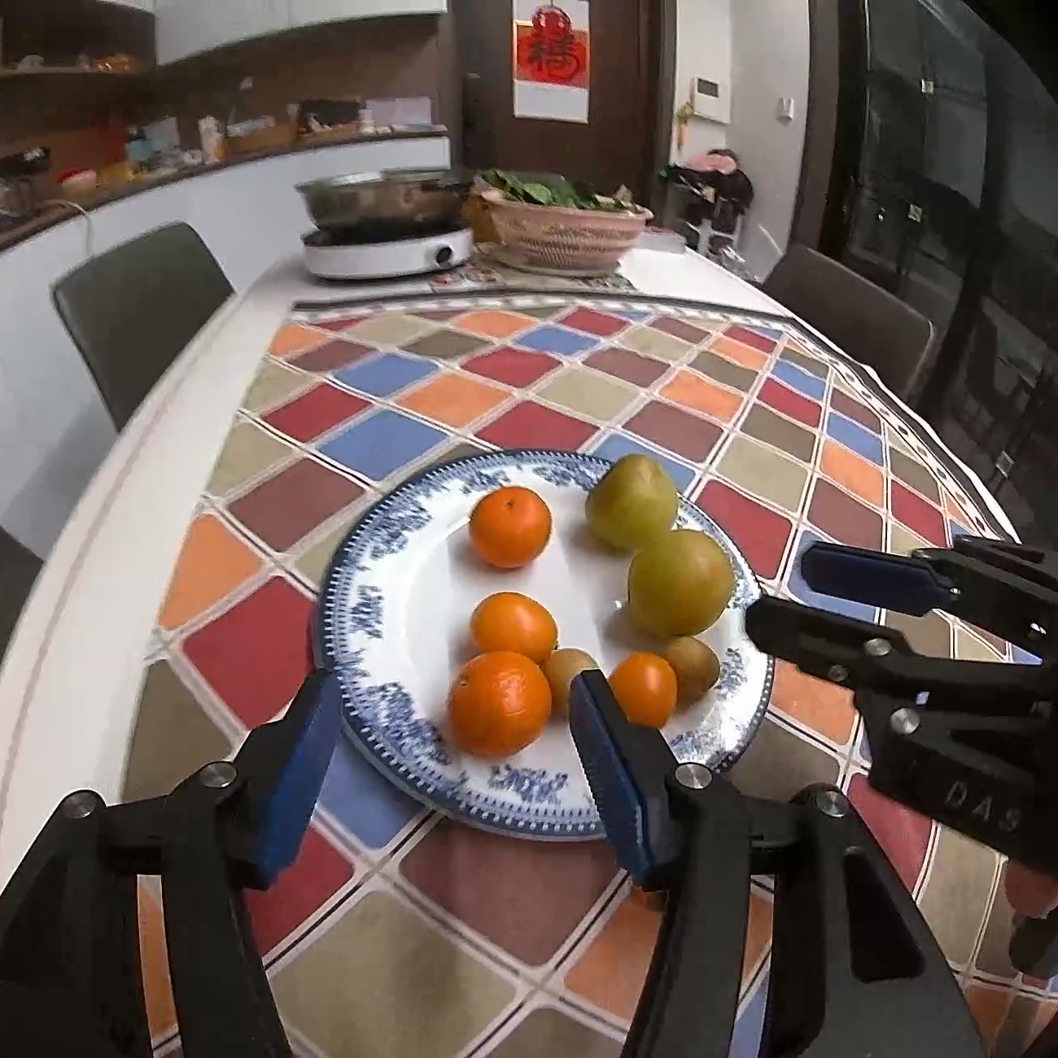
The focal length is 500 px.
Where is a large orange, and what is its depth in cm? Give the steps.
Pixel: (499, 703)
Edges: (449, 711), (551, 696)
Size in pixels = √((551 − 449)² + (711 − 696)²) = 103 px
Actual size ≈ 3.7 cm
Distance = focal length × actual size / size in pixels = 500 × 3.7 / 103 = 18.0 cm
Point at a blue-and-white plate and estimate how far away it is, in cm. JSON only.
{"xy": [404, 582], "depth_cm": 24.0}
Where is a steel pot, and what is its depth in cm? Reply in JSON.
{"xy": [386, 203], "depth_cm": 51.6}
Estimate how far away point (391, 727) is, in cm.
18.4
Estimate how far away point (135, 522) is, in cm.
28.6
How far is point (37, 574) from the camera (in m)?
0.500
